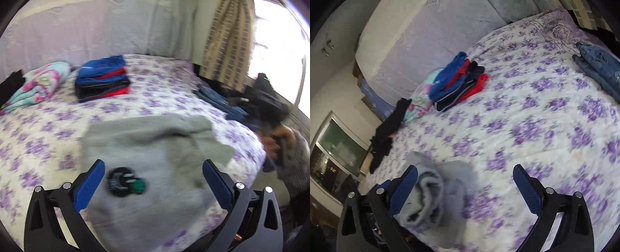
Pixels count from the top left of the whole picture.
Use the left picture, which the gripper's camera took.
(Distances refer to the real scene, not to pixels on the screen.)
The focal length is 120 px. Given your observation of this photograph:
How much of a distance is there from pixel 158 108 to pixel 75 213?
1.364 feet

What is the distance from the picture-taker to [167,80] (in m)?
0.784

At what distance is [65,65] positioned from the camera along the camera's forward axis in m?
0.560

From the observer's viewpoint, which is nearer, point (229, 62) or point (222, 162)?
point (222, 162)

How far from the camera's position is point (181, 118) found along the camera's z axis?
20.2 centimetres

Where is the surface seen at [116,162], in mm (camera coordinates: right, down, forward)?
(-47, 44, 144)

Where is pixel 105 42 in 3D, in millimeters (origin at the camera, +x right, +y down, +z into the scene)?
(-337, -602, 642)

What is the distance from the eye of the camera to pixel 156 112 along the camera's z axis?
409 millimetres

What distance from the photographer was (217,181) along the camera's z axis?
0.253ft

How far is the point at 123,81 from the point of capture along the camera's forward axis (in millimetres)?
473

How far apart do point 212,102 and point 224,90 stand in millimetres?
363

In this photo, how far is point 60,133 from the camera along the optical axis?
0.253 meters

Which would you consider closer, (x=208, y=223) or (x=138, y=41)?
(x=208, y=223)

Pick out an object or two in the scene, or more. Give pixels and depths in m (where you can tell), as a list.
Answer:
- grey pants (155, 155): 0.156 m
- bed (48, 120)
- pastel blanket (42, 81)

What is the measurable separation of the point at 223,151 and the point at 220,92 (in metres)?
0.791

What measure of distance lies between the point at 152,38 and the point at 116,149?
925mm

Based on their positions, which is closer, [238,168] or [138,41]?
[238,168]

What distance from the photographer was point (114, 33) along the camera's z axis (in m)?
0.618
